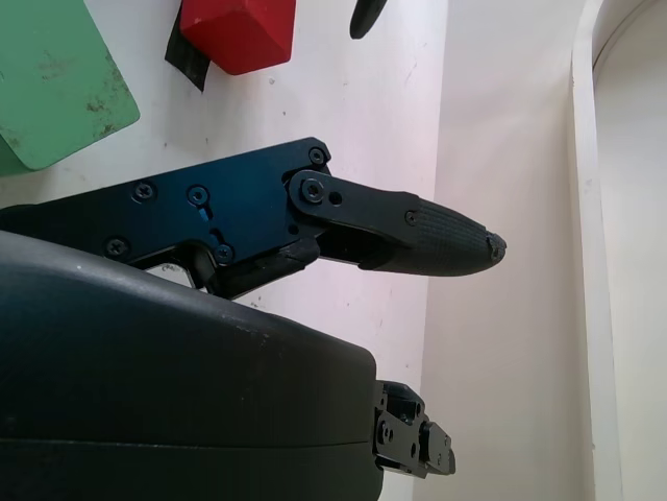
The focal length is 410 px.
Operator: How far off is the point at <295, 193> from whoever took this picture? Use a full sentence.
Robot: The depth of the point at <295, 193> is 0.093 metres.
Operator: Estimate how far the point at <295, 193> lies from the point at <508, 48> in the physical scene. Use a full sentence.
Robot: The point at <295, 193> lies at a distance from the point at <508, 48> of about 1.131 metres.
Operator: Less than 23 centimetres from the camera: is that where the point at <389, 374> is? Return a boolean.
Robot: False
